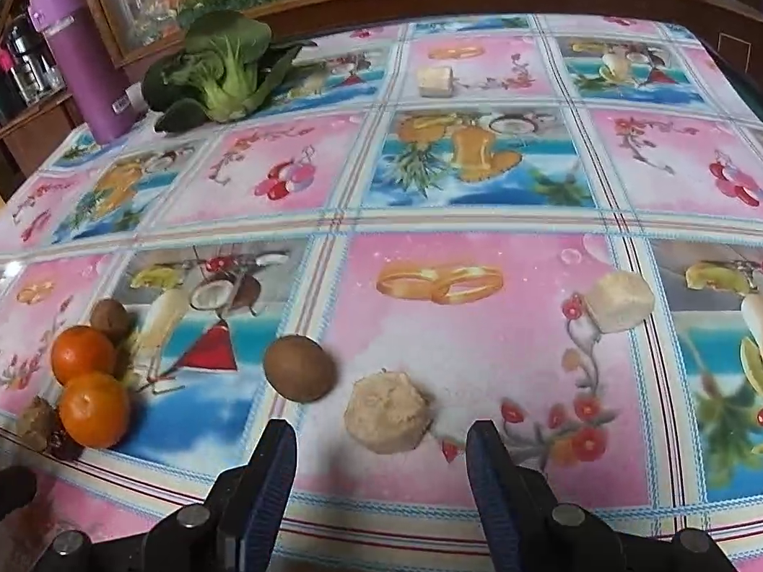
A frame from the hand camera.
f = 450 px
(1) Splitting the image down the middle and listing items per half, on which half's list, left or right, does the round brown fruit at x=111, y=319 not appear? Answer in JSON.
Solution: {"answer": "right"}
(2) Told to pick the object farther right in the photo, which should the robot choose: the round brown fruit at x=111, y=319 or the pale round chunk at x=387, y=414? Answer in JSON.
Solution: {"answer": "the pale round chunk"}
